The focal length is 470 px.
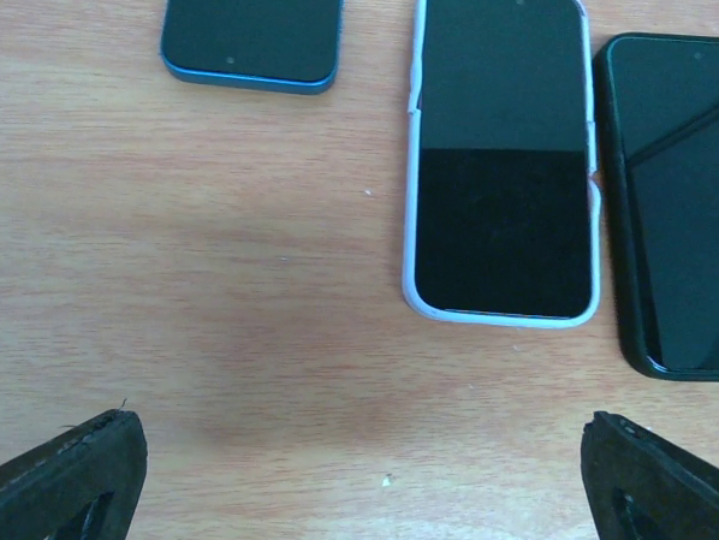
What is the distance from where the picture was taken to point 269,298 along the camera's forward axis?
0.180 meters

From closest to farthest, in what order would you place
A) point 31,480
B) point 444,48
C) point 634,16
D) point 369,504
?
point 31,480, point 369,504, point 444,48, point 634,16

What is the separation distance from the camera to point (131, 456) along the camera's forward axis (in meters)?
0.090

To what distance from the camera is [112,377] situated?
0.169 m

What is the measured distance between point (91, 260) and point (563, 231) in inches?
7.15

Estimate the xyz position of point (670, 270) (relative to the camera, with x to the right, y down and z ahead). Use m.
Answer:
(0.124, 0.000, 0.186)

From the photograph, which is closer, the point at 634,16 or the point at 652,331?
the point at 652,331

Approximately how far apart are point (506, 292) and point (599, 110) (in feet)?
0.313

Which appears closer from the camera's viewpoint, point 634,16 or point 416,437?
point 416,437

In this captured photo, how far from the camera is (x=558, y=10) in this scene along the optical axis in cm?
20.6

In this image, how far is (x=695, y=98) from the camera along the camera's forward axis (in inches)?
8.03

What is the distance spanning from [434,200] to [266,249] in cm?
6.8

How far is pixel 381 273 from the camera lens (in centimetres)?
18.6

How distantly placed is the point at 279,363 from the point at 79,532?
0.097m

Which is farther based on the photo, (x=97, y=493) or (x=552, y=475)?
(x=552, y=475)

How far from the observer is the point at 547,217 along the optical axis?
0.607 feet

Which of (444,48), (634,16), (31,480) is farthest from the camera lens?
(634,16)

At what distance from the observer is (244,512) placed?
163 millimetres

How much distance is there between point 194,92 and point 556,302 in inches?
6.62

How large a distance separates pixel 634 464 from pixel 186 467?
0.470ft

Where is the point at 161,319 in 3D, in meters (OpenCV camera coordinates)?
(-0.074, 0.018, 0.175)

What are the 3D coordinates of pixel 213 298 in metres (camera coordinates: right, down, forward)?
(-0.055, 0.011, 0.178)

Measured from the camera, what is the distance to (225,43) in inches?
7.53
